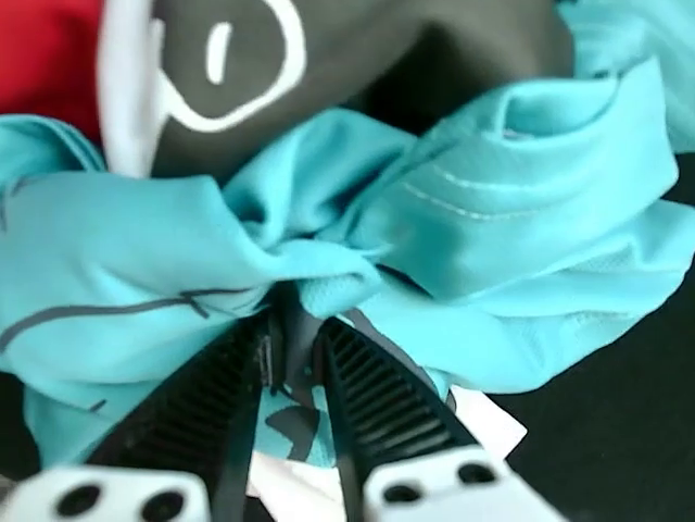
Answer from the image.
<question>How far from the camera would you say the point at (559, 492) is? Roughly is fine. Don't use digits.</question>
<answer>Twenty-one centimetres.</answer>
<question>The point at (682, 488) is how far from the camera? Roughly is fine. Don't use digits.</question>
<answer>Twenty-one centimetres.</answer>
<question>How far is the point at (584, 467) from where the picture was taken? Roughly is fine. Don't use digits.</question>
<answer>Twenty centimetres.</answer>
